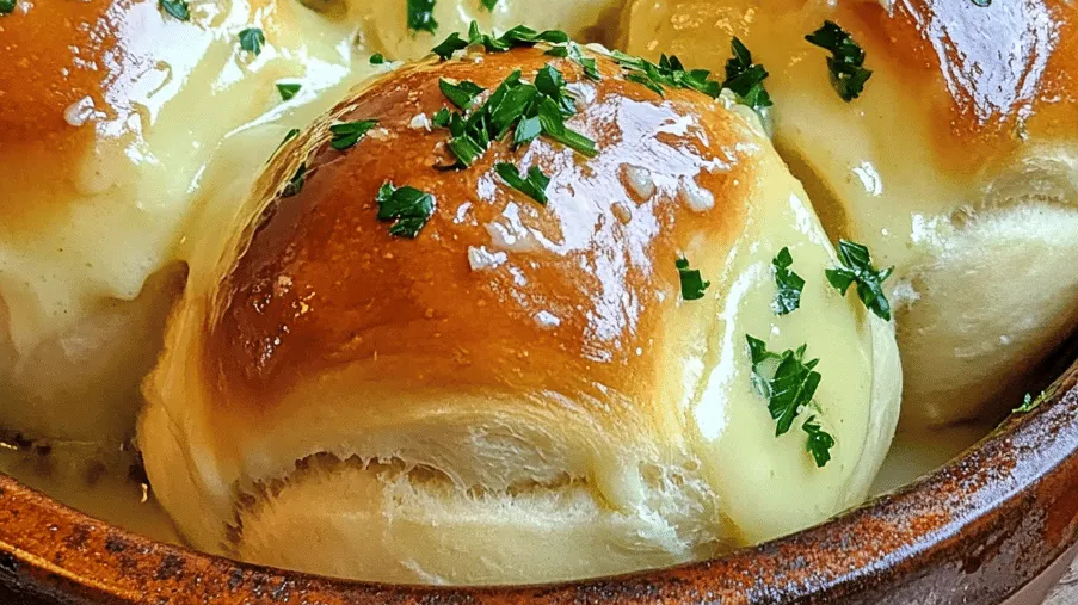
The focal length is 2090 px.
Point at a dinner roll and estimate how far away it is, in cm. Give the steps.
Position in the image: (518, 337)
Edges: (146, 386), (885, 325)
Apparent span = √((885 - 146)² + (386 - 325)²) = 742 px
Physical span ≈ 7.2 cm
Depth = focal length × physical span / apparent span = 2090 × 7.2 / 742 = 20.3 cm
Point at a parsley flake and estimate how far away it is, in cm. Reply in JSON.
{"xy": [842, 59], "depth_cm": 22.2}
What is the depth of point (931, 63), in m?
0.221
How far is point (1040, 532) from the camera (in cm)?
20.4
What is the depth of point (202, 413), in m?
0.210
